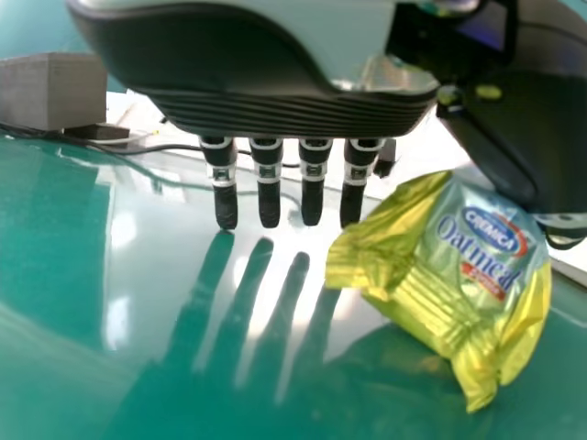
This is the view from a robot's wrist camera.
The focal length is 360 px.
Could you estimate how far the surface at (71, 113) is from the camera, in cm? Leave out the unit.
Answer: 39.1
Report the depth value at the surface at (127, 138). Measure in cm. Leave out the unit.
Answer: 47.4
Let me check the distance from the surface at (71, 113) to the surface at (32, 127). Measure in cm. Leave out the unit.
Answer: 5.7
Please tell me the depth of the surface at (32, 127) as seen from the camera. Measure in cm. Leave out the unit.
Answer: 37.2
